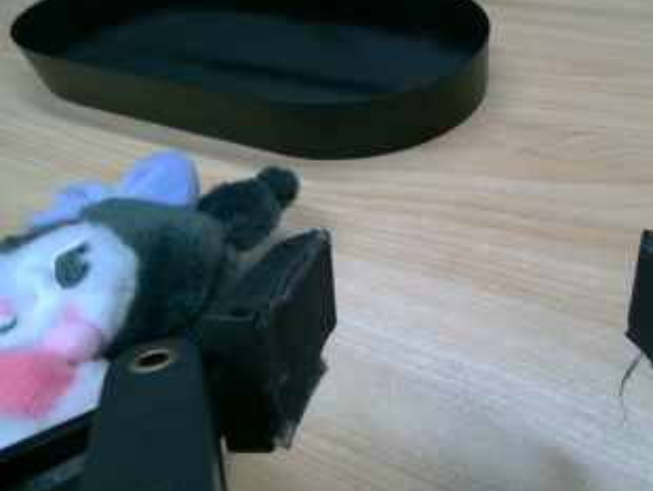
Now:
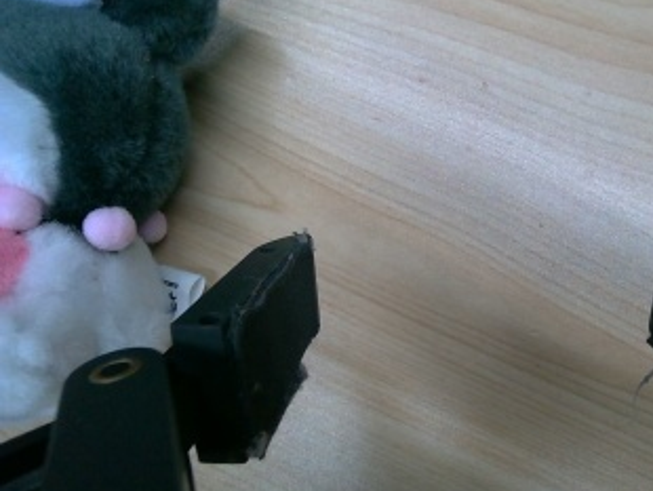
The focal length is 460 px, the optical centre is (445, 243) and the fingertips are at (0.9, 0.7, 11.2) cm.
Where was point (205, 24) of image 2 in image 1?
[270, 221]
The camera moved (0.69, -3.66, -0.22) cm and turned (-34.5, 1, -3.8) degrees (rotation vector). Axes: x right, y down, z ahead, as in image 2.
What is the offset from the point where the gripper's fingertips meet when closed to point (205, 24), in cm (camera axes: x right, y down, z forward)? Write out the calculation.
Match in image 1: (270, 221)
Lens distortion: small
Without the rotation = (270, 221) rotated by (34.5, -1, 3.8) degrees = (226, -126)
Shift in y = -126 - 24 = -150 px
Pixels from centre = -126 - 243 = -369 px
Depth = (focal length · move down - pixels from centre · move ahead) / shift = (460 · (-3.66) - (-369) · (-0.22)) / (-150) = (-1683.6 - 81.18) / (-150) = -1764.78 / (-150) = 11.8 cm
Right of the camera ≈ -6.3 cm
Down from the camera ≈ -5.7 cm
Offset = (right, down, depth) - fingertips = (-6.3, -5.7, 11.8) - (0.9, 0.7, 11.2) = (-7.2, -6.4, 0.6) cm
Between the fingers? no
